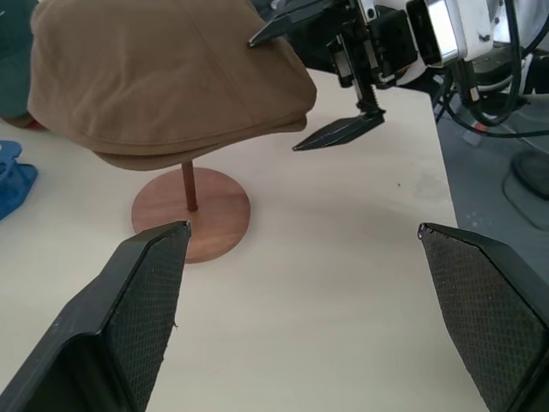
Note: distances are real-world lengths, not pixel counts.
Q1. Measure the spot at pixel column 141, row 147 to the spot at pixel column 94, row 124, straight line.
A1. 3.5 cm

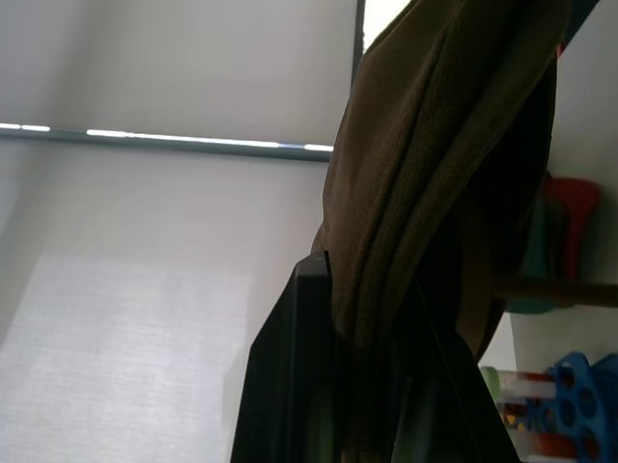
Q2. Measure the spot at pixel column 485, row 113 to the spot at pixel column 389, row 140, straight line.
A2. 1.6 cm

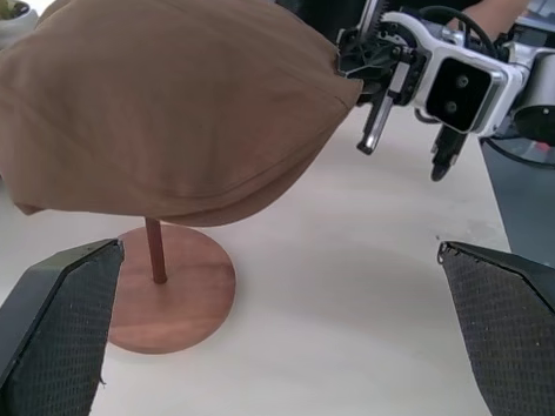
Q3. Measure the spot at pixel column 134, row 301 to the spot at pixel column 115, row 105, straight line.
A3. 22.0 cm

